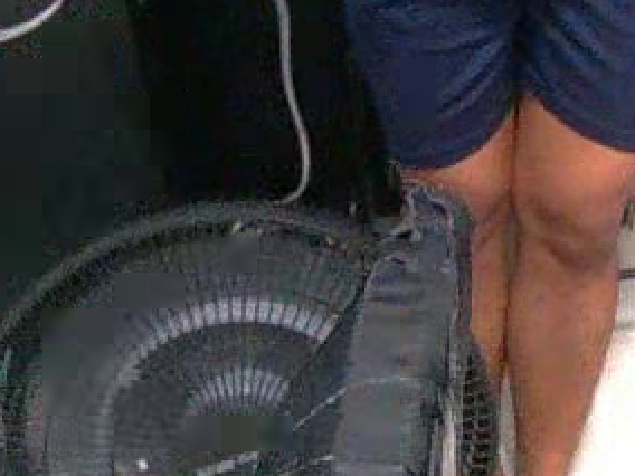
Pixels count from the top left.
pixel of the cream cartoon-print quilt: Cream cartoon-print quilt not visible
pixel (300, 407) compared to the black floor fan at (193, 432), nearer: Pixel (300, 407)
